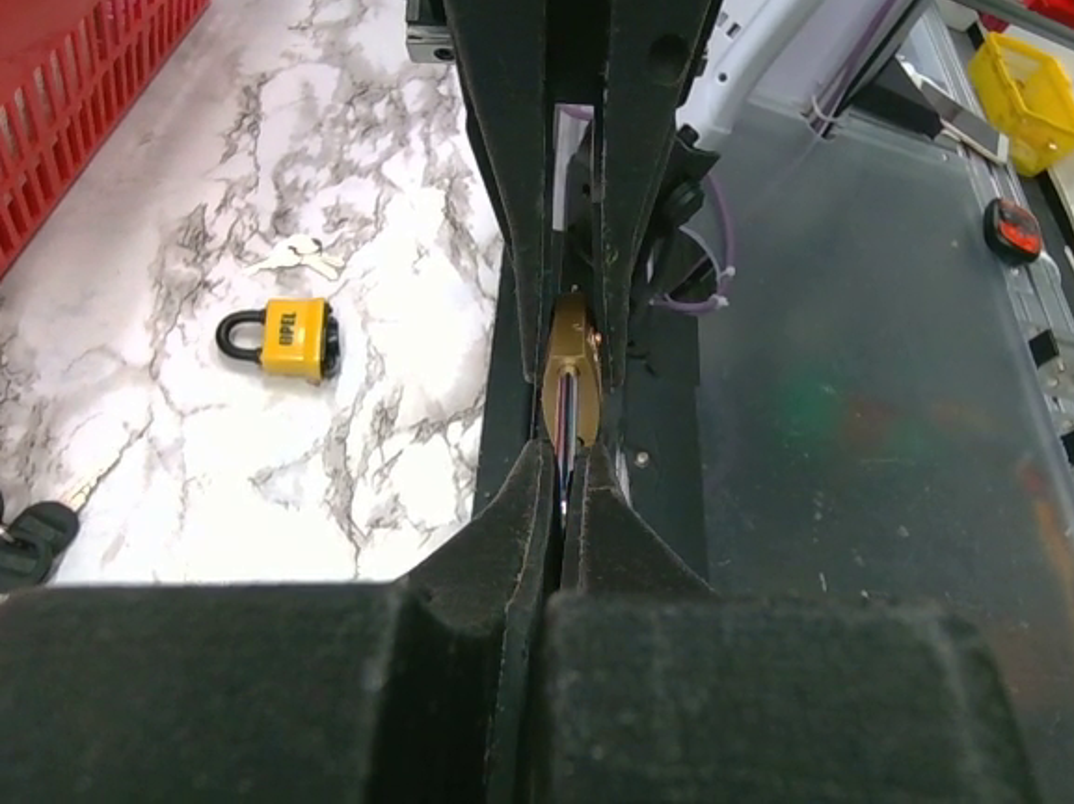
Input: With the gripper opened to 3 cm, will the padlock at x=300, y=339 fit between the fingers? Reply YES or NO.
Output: NO
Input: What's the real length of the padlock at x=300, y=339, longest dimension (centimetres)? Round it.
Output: around 7 cm
